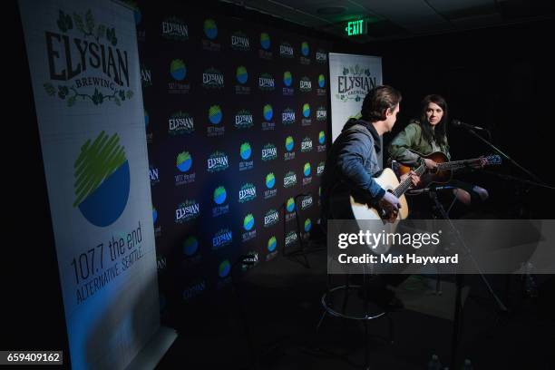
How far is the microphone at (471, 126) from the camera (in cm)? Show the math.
Edge pixels: (451, 121), (486, 130)
Actual span across the view ≈ 30.1 cm
Span in the image = √((486 − 451)² + (130 − 121)²) = 36 px
Focal length ≈ 370 px
Distance = focal length × actual span / span in the image = 370 × 30.1 / 36 = 309.4 cm
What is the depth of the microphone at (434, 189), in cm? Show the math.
Edge pixels: (407, 193), (454, 186)
Actual span across the view ≈ 28.4 cm
Span in the image = √((454 − 407)² + (193 − 186)²) = 48 px
Distance = focal length × actual span / span in the image = 370 × 28.4 / 48 = 218.9 cm
